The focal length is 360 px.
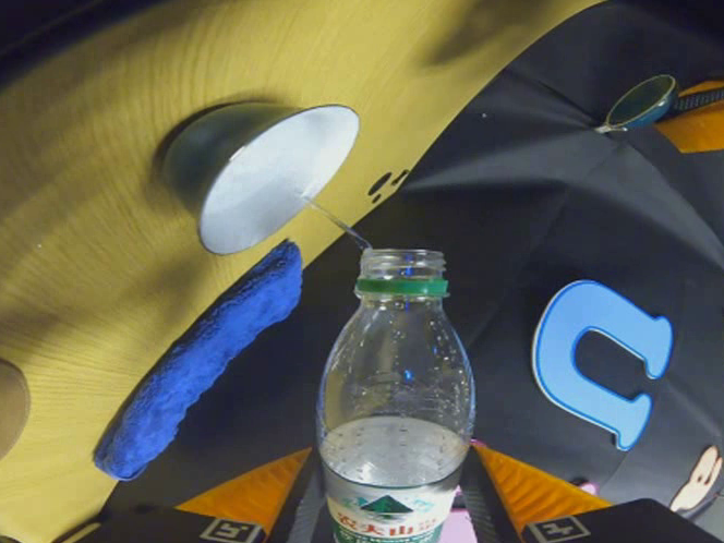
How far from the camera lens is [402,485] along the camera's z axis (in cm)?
10.0

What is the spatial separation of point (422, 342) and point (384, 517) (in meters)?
0.075

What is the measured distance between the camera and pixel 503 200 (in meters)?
0.775

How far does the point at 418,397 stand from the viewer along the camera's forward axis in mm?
107

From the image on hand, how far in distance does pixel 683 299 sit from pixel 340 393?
3.152 ft

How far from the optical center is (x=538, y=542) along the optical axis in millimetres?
53

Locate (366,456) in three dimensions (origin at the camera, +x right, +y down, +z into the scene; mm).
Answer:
(1, 69, 105)

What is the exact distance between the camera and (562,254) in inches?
28.13

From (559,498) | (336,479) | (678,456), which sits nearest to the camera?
(559,498)

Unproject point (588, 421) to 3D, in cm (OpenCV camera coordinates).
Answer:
(49.2, 33.9, 59.7)

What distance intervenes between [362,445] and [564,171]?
2.960 ft

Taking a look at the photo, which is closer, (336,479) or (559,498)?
(559,498)

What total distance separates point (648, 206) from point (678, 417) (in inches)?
23.86

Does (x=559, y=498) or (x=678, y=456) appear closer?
(x=559, y=498)

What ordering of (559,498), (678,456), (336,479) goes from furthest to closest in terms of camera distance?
(678,456), (336,479), (559,498)

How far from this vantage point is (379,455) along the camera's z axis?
104 mm

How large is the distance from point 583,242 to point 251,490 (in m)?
0.838

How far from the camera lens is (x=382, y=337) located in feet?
0.379

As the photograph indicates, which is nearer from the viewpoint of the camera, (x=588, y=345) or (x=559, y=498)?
(x=559, y=498)

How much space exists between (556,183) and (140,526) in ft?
3.077

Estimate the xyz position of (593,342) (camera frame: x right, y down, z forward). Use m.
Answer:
(0.498, 0.148, 0.645)

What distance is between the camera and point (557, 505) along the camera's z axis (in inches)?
2.86

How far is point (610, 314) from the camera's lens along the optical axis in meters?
0.654
